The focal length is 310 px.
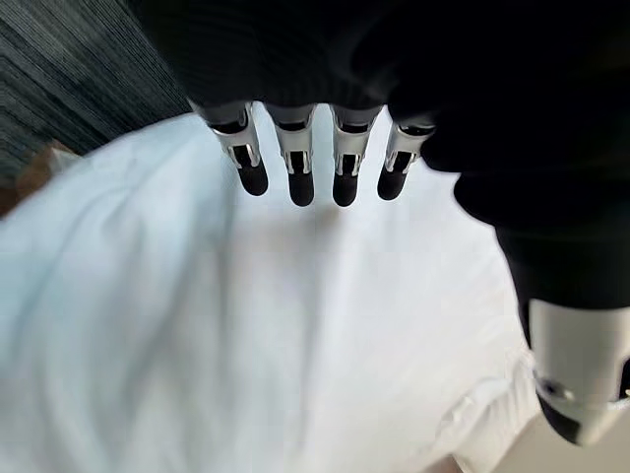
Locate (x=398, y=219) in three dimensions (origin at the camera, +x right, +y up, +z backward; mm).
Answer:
(51, 24, -207)

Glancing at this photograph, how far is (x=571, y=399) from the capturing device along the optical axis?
0.222ft

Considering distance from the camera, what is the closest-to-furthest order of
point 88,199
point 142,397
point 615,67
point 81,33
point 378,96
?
point 615,67
point 378,96
point 142,397
point 88,199
point 81,33

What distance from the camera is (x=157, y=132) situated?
10.09 inches

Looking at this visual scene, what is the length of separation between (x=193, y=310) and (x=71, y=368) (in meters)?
0.082

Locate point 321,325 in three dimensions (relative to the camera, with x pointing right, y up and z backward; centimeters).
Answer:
(0.0, -4.4, -18.8)

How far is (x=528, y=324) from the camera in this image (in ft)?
0.223

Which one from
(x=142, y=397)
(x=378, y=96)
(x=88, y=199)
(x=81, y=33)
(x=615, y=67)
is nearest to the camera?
(x=615, y=67)

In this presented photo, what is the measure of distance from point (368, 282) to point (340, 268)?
0.072 ft

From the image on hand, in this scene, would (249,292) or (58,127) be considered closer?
(249,292)

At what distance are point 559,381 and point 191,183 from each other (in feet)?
0.708

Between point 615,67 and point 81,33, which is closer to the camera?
point 615,67

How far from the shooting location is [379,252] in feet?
0.667

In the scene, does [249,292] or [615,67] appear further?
[249,292]

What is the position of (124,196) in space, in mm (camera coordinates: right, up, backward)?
(-141, 41, -221)

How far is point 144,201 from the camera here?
21.3 centimetres

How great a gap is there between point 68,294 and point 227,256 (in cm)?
10.7

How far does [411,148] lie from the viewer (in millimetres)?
126

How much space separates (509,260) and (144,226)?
21.4 centimetres

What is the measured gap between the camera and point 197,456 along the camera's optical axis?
0.577 feet

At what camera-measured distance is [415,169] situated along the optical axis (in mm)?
209

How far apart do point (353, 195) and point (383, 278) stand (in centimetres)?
6.7

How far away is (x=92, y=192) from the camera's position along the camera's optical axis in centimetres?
23.4
